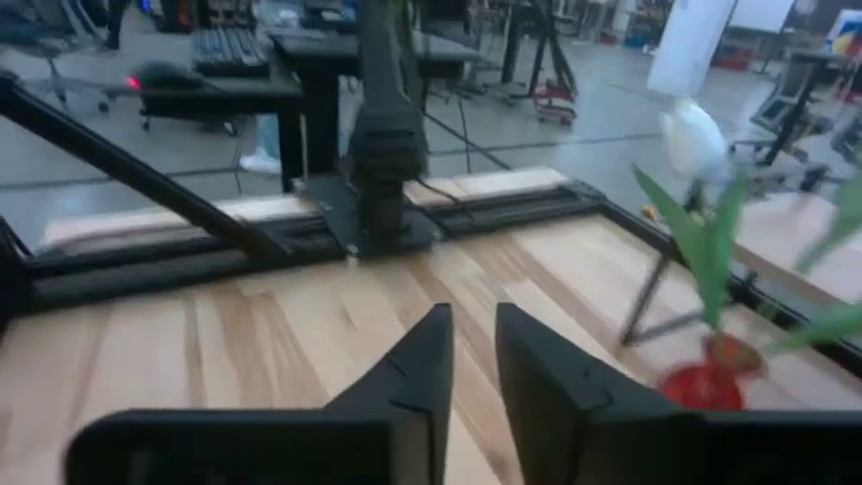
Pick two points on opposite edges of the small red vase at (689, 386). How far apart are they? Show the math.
True span ≈ 5.5 cm
Endpoints: (657, 386), (737, 386)
Span in pixels = 737 − 657 = 80 px
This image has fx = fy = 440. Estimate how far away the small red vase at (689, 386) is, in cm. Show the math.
Depth = focal length × true span / span in pixels = 440 × 5.5 / 80 = 30.2 cm
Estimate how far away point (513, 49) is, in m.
4.331
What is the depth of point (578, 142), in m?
3.776
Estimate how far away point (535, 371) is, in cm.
7.5
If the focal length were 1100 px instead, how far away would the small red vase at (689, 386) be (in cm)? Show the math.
Depth = focal length × true span / span in pixels = 1100 × 5.5 / 80 = 75.6 cm
